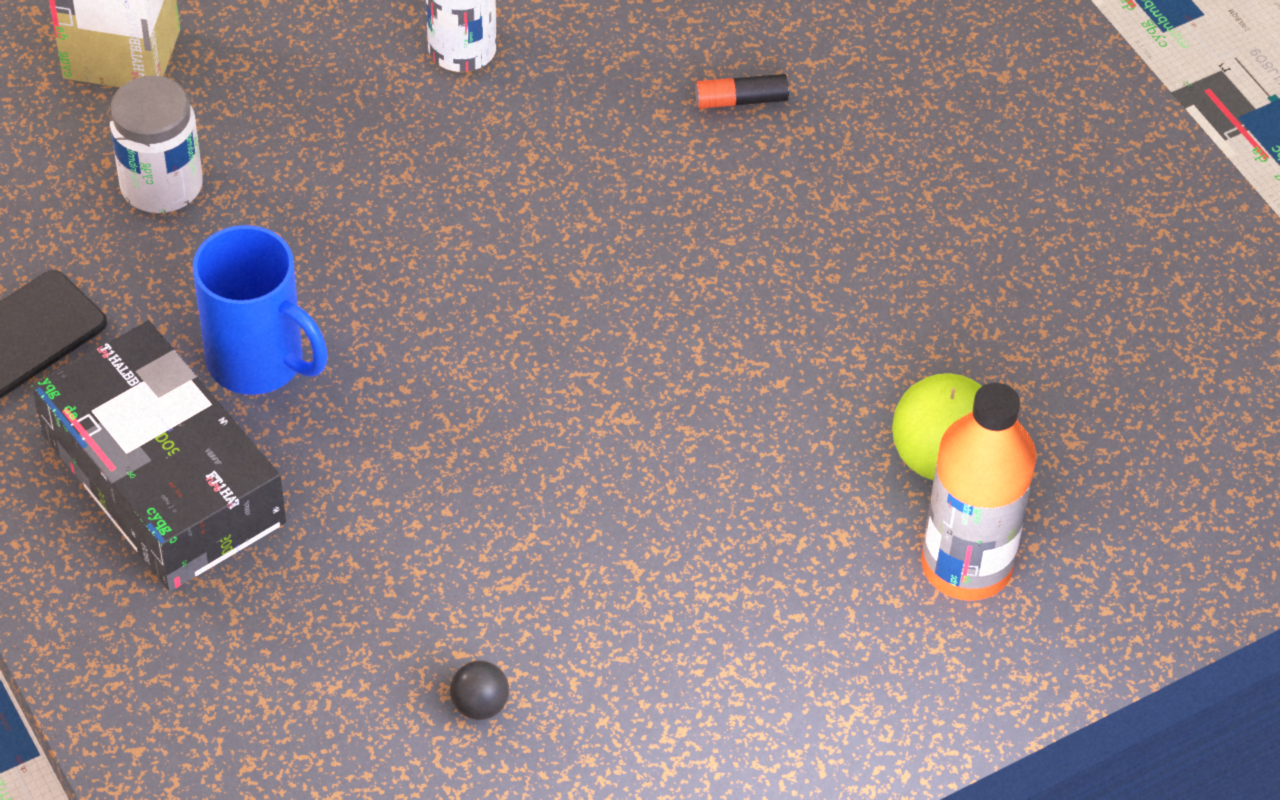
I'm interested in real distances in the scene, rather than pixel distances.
<question>I'd like to know the distance between point (185, 390) and point (474, 32).</question>
<answer>40 cm</answer>
<question>I'd like to know the distance between the ball at (479, 690) and the box at (159, 454).</question>
<answer>28 cm</answer>
<question>I'd like to know the distance between the mug at (252, 311) and the bottle at (979, 497).</question>
<answer>52 cm</answer>
<question>I'd like to know the distance between point (1205, 296) and point (298, 129).</question>
<answer>70 cm</answer>
<question>I'd like to know the distance between point (151, 441) and point (973, 583).</question>
<answer>57 cm</answer>
<question>How far is the mug at (252, 311) from where the picture was taken?</question>
<answer>231 cm</answer>
